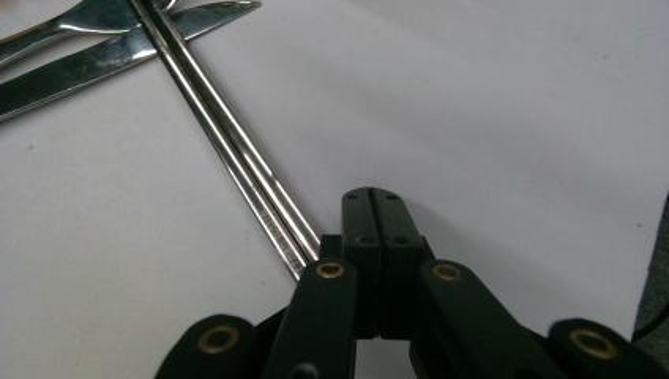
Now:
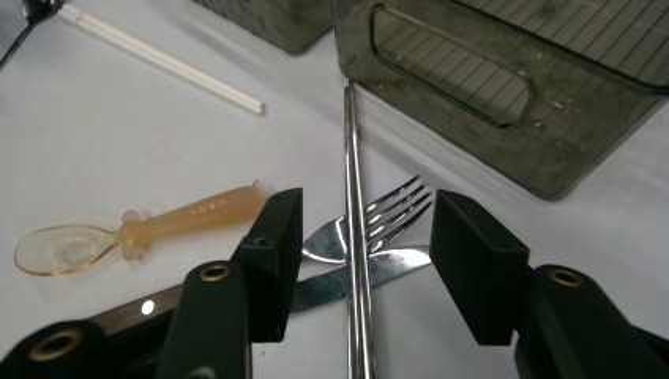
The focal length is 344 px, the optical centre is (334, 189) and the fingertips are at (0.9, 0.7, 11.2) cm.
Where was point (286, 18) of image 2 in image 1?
out of view
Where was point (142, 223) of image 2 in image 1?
out of view
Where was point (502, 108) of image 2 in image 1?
out of view
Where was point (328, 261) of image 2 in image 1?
[105, 32]
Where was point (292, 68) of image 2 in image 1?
out of view
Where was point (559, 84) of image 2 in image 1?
out of view
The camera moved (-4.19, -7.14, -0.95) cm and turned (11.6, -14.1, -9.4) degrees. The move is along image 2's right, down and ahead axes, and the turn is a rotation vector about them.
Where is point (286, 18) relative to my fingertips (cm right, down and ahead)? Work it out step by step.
Match in image 1: out of view, so can't triangulate
Depth ≈ 21.7 cm
Right of the camera = (x − centre x) × depth / focal length = (286 − 334) × 21.7 / 344 = -3.0 cm
Down from the camera = (y − centre y) × depth / focal length = (18 − 189) × 21.7 / 344 = -10.8 cm
From the fingertips = (right, down, depth) − fingertips = (-3.0, -10.8, 21.7) − (0.9, 0.7, 11.2) = (-3.9, -11.5, 10.5) cm
If I closed now, would that point be between the fingertips? no
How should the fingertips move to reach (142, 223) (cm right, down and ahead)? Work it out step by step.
Match in image 1: out of view, so can't triangulate
Depth ≈ 18.1 cm
Right of the camera = (x − centre x) × depth / focal length = (142 − 334) × 18.1 / 344 = -10.1 cm
Down from the camera = (y − centre y) × depth / focal length = (223 − 189) × 18.1 / 344 = 1.8 cm
From the fingertips = (right, down, depth) − fingertips = (-10.1, 1.8, 18.1) − (0.9, 0.7, 11.2) = (-11.0, 1.1, 6.9) cm
If I closed now, would that point be between the fingertips? no
